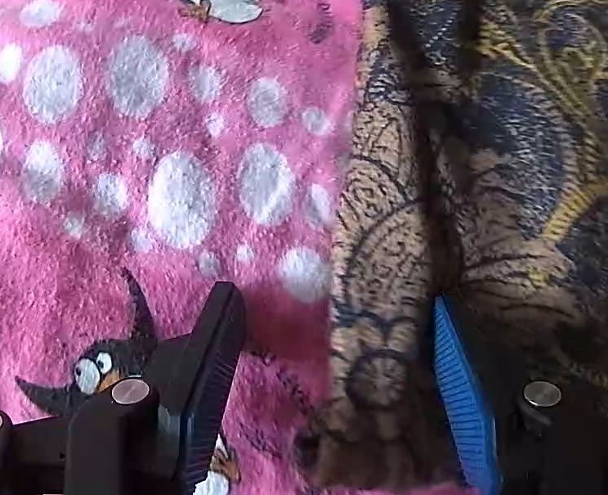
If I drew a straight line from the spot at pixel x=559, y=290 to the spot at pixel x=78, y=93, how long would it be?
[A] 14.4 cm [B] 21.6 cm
[A]
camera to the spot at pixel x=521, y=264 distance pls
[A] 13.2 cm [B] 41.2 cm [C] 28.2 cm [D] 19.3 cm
[A]
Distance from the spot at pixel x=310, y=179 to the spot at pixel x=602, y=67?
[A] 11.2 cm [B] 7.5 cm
[A]
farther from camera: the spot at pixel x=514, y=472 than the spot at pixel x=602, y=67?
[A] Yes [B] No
[B]
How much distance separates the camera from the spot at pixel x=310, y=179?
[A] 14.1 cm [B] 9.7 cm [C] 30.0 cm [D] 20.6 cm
[A]
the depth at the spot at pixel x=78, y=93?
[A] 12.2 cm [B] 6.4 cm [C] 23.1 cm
[A]
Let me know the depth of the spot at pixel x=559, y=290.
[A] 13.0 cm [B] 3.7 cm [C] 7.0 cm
[A]
